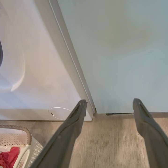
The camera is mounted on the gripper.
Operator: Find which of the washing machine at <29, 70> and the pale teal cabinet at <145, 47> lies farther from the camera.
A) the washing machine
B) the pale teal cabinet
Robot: A
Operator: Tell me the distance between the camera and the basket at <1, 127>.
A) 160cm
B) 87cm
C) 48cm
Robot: C
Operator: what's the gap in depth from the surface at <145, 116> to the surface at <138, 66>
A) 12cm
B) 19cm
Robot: B
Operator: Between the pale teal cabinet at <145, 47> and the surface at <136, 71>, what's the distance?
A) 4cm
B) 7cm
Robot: B
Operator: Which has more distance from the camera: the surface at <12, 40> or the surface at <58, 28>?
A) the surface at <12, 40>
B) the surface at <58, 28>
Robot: A
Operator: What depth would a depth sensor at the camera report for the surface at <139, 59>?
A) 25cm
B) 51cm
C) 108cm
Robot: A
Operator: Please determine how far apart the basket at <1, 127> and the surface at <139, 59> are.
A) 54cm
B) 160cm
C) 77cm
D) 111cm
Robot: A
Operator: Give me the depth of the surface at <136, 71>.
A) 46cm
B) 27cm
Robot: B
